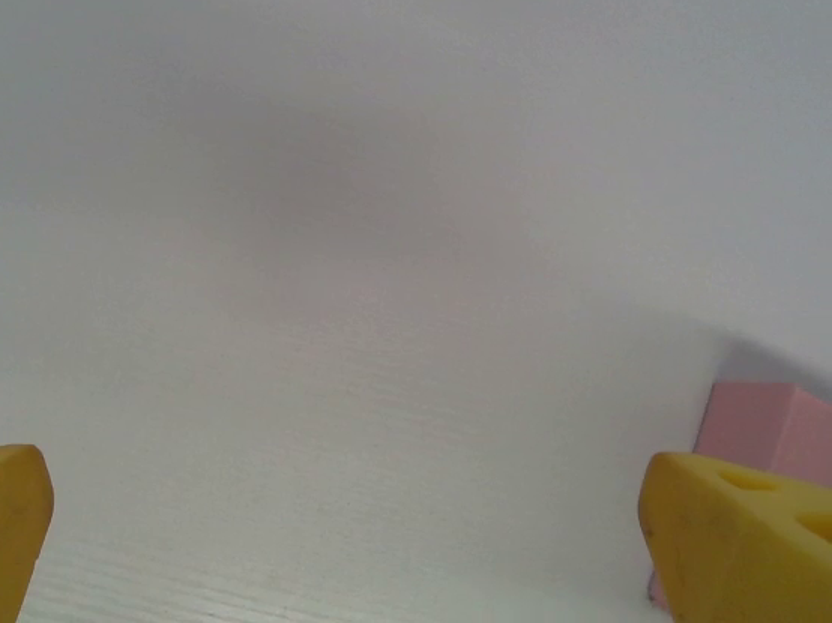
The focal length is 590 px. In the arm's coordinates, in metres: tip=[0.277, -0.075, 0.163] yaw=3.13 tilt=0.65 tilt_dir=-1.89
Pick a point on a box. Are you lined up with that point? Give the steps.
Box: at (772, 428)
Going straight down, the gripper lands at: (275, 406)
Offset right in the picture ≈ 0.198 m
Offset up in the picture ≈ -0.010 m
Picture right, in the arm's axes = (cos(yaw), sin(yaw)) = (cos(3.13), sin(3.13)) = (-1.000, 0.012)
Picture up, in the arm's axes = (-sin(yaw), cos(yaw)) = (-0.012, -1.000)
Move = offset right · picture right + offset up · picture up = 0.198 · (-1.000, 0.012) + (-0.010) · (-0.012, -1.000) = (-0.198, 0.012) m
Goal = tip + move = (0.277, -0.075) + (-0.198, 0.012) = (0.079, -0.063) m
Length of the move = √((-0.198)² + 0.012²) = 0.198 m
Lined up (within 0.02 m)? 0.198 ≥ 0.02, so no
